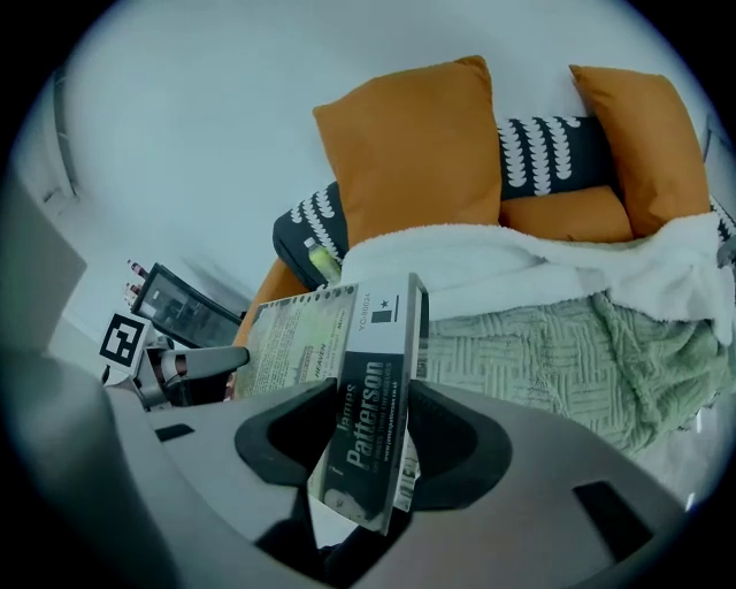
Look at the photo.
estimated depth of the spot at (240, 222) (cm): 67.1
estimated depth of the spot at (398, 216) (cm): 28.3
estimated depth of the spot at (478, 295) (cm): 27.8
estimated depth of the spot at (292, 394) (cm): 8.0
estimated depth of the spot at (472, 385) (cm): 25.8
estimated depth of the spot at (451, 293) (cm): 29.3
